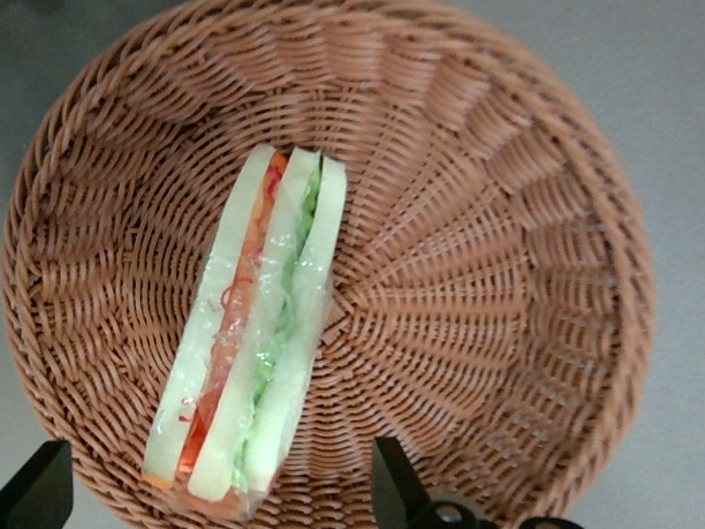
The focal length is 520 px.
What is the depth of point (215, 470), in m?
0.173
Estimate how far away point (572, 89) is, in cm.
24.4
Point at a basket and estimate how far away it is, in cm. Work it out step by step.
Pixel: (493, 259)
Edge pixels: (2, 266), (650, 266)
Size in the image = 650 - 2 = 648 px
Physical size ≈ 28.5 cm
Depth = focal length * physical size / size in the image = 520 * 28.5 / 648 = 22.9 cm
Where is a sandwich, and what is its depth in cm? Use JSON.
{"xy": [252, 339], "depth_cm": 19.4}
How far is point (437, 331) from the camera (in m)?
0.263
